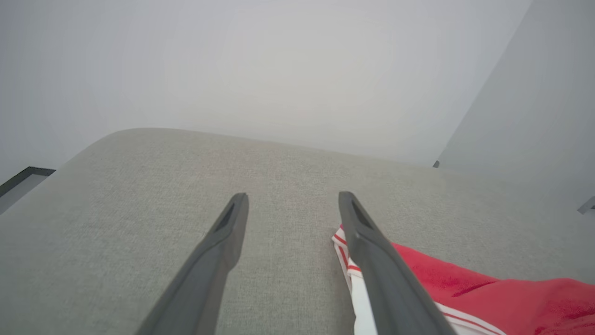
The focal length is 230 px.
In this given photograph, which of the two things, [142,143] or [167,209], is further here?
[142,143]

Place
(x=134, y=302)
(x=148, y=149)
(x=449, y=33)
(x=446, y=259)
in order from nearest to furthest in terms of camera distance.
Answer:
(x=134, y=302), (x=446, y=259), (x=148, y=149), (x=449, y=33)

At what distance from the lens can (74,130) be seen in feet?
1.977

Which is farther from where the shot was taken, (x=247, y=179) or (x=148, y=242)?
(x=247, y=179)

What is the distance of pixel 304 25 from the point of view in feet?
1.684

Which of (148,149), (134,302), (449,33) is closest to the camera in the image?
(134,302)

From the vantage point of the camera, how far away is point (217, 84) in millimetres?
572

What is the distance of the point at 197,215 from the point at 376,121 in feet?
1.806

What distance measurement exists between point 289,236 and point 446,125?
0.652m

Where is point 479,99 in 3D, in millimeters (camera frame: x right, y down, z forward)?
(508, -172, 616)

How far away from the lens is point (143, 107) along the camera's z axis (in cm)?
58.5

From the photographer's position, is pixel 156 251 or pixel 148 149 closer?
pixel 156 251

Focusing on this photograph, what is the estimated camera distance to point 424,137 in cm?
69.6

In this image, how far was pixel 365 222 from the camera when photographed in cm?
8.1

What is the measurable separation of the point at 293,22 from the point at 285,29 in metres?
0.022

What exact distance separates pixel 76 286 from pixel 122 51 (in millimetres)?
531

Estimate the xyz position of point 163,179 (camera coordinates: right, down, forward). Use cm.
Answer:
(-18.5, 2.5, 31.2)

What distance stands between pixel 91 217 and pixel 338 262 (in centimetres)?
28.0

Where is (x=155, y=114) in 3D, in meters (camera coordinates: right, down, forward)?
(-0.377, -0.124, 0.598)

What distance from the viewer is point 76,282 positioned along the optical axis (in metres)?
0.193

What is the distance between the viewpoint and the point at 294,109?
62.3 cm

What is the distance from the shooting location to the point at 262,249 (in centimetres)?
24.3

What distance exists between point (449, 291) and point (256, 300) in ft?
0.651
